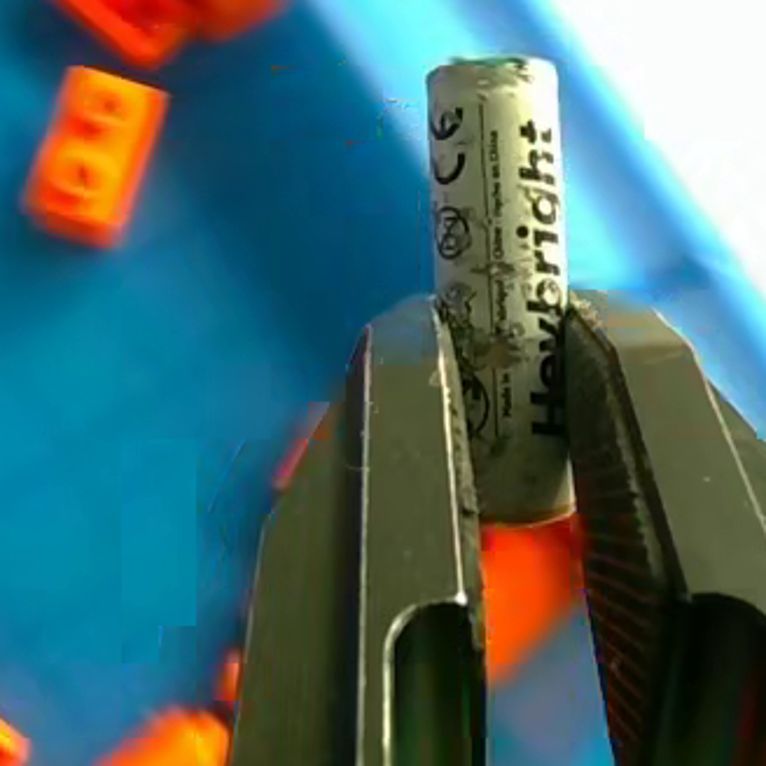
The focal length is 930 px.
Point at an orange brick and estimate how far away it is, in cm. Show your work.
Pixel: (101, 136)
Opposite edges: (65, 237), (119, 78)
Apparent size = √((119 − 65)² + (237 − 78)²) = 168 px
True size ≈ 3.4 cm
Distance = focal length × true size ÷ apparent size = 930 × 3.4 ÷ 168 = 18.8 cm
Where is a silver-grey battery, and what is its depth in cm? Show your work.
Pixel: (491, 106)
Opposite edges: (491, 59), (511, 521)
Apparent size = √((511 − 491)² + (521 − 59)²) = 462 px
True size ≈ 4.8 cm
Distance = focal length × true size ÷ apparent size = 930 × 4.8 ÷ 462 = 9.7 cm
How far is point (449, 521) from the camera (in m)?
0.06
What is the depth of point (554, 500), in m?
0.09
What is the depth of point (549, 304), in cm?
9.5
